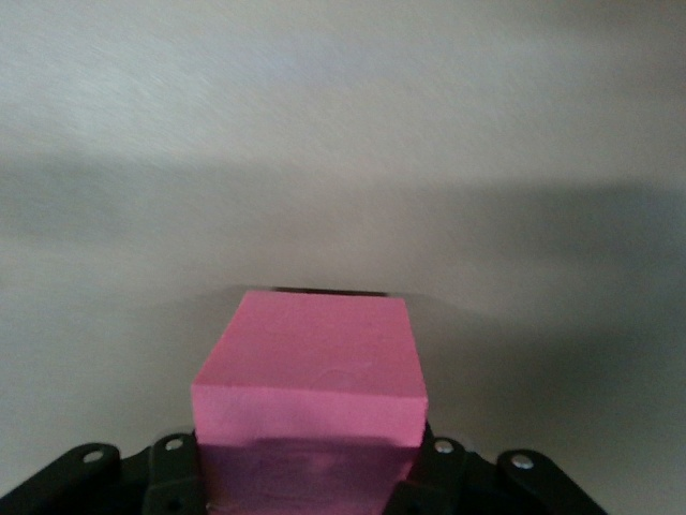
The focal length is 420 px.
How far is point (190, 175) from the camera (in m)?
0.158
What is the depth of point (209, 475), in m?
0.113
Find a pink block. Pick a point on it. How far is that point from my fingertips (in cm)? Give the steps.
Where the fingertips would meet: at (320, 419), depth ≈ 16.4 cm
Pink block: at (308, 392), depth ≈ 10.2 cm
Ahead = object depth - fingertip depth = 10.2 - 16.4 = -6.2 cm
Right of the fingertips ≈ 0.1 cm
Down from the fingertips ≈ -3.0 cm
Distance = √(ahead² + right² + down²) = √((-6.2)² + 0.1² + (-3.0)²) = 6.9 cm
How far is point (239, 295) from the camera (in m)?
0.169
